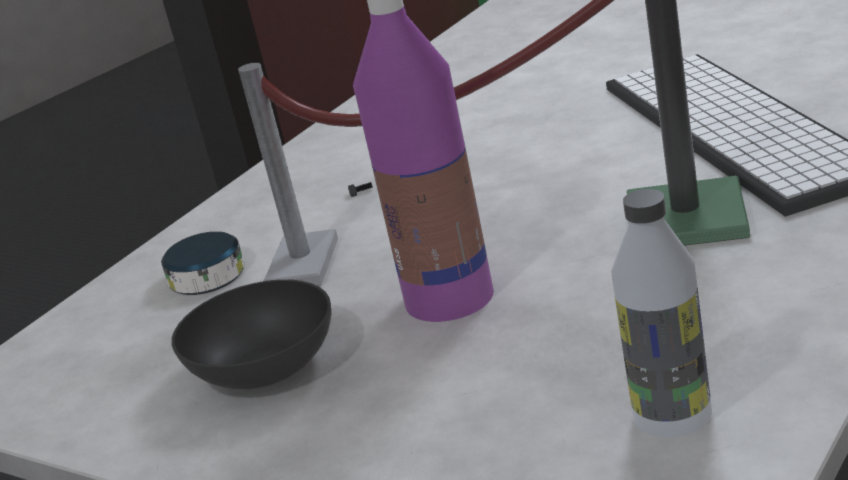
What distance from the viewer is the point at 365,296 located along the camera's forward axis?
1311 mm

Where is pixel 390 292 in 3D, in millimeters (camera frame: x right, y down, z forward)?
(-33, 52, 1308)

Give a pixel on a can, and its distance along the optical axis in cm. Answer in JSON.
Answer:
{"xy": [203, 263], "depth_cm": 137.1}

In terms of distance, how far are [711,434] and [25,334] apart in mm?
746

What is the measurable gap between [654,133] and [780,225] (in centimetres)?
28.3

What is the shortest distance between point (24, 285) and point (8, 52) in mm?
1497

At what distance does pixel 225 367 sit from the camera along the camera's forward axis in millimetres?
1142

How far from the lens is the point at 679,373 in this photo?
98.7 centimetres

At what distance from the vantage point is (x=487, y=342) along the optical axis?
3.901 feet

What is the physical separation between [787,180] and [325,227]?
503 mm

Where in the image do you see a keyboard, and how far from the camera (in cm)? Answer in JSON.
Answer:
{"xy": [751, 136], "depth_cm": 142.4}

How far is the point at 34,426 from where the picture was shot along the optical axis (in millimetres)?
1214

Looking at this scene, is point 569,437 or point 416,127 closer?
point 569,437

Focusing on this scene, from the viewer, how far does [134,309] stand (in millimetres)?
1385

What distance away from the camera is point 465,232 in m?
1.21

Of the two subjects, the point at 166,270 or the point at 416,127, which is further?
the point at 166,270

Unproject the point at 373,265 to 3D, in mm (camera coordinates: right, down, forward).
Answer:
(-53, 27, 1367)

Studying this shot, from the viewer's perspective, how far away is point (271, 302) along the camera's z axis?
1273 mm

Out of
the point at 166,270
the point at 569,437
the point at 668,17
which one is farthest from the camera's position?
the point at 166,270
